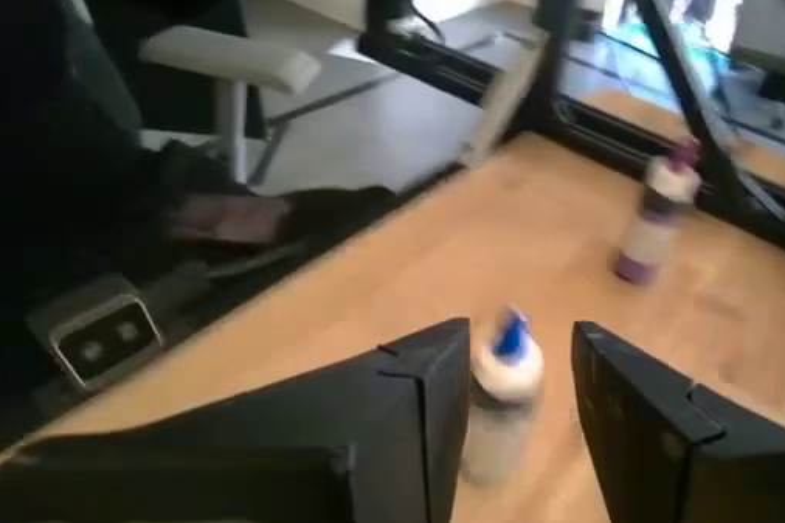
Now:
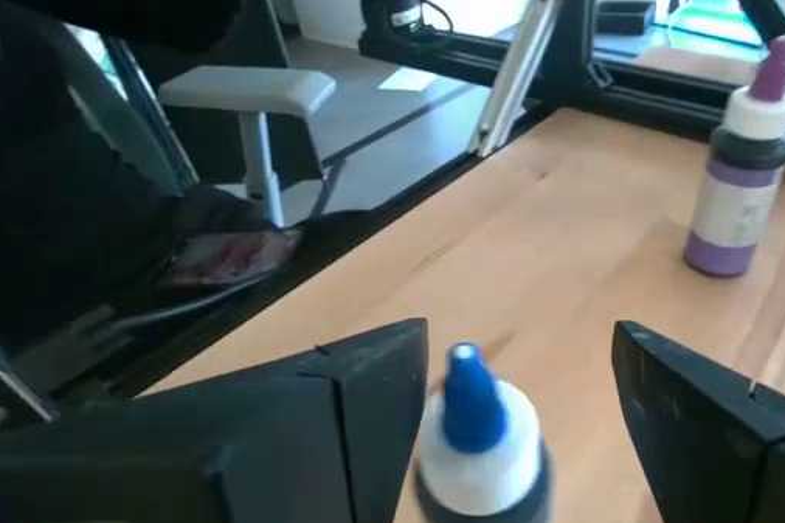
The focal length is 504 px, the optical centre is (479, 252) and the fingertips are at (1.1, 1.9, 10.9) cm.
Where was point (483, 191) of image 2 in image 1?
[467, 198]
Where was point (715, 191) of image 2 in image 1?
[639, 224]
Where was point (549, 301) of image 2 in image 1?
[516, 291]
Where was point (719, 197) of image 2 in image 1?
[640, 228]
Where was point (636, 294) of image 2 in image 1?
[578, 291]
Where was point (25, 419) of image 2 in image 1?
[146, 338]
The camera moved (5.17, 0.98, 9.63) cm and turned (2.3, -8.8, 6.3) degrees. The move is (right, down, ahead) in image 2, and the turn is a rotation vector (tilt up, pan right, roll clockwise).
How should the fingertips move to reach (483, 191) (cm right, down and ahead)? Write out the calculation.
In image 1: (467, 198)
Lens distortion: small
Without the rotation = (467, 198) rotated by (-2.3, 8.8, -6.3) degrees = (540, 215)
Parallax in x = 540 - 483 = 57 px
Pixels from centre = 540 - 479 = 61 px
Depth = (focal length · move right - pixels from centre · move ahead) / parallax = (504 · 5.17 - 61 · 9.63) / 57 = (2605.68 - 587.43) / 57 = 2018.25 / 57 = 35.4 cm
Right of the camera = (x - centre x) · depth / focal length = (483 - 479) · 35.4 / 504 = 0.3 cm
Down from the camera = (y - centre y) · depth / focal length = (191 - 252) · 35.4 / 504 = -4.3 cm
Offset = (right, down, depth) - fingertips = (0.3, -4.3, 35.4) - (1.1, 1.9, 10.9) = (-0.8, -6.2, 24.5) cm
Would the fingertips close on that exact spot? no
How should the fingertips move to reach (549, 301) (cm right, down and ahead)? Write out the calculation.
In image 1: (516, 291)
Lens distortion: small
Without the rotation = (516, 291) rotated by (-2.3, 8.8, -6.3) degrees = (601, 304)
Parallax in x = 601 - 549 = 52 px
Pixels from centre = 601 - 479 = 122 px
Depth = (focal length · move right - pixels from centre · move ahead) / parallax = (504 · 5.17 - 122 · 9.63) / 52 = (2605.68 - 1174.86) / 52 = 1430.82 / 52 = 27.5 cm
Right of the camera = (x - centre x) · depth / focal length = (549 - 479) · 27.5 / 504 = 3.8 cm
Down from the camera = (y - centre y) · depth / focal length = (301 - 252) · 27.5 / 504 = 2.7 cm
Offset = (right, down, depth) - fingertips = (3.8, 2.7, 27.5) - (1.1, 1.9, 10.9) = (2.7, 0.8, 16.6) cm
Would the fingertips close on that exact spot? no
